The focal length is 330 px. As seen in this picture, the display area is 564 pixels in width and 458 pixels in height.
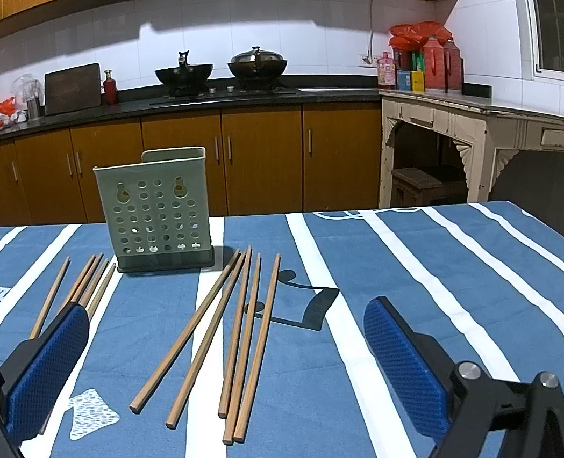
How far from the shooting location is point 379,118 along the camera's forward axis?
4.976 feet

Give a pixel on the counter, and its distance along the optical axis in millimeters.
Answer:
(174, 103), 1387 millimeters

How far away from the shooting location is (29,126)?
132.1cm

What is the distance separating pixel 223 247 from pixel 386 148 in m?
1.263

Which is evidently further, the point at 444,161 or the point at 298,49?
the point at 298,49

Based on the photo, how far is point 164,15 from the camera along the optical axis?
63.54 inches

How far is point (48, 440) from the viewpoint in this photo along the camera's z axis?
165 mm

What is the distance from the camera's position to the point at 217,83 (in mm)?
1838

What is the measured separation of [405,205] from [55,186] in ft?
5.600

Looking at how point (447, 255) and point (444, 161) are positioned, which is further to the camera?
point (444, 161)

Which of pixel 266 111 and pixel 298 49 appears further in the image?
pixel 298 49

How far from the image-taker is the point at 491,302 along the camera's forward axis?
0.328 m

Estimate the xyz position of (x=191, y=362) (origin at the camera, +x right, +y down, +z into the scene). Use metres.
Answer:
(-0.076, 0.119, 0.266)

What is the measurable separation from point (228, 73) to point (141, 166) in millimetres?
1733

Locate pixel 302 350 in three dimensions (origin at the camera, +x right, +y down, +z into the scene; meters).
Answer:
(0.021, 0.109, 0.286)

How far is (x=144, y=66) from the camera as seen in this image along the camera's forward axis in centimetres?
172.4

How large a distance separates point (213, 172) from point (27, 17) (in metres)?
1.574

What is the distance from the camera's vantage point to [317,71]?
1.901 m
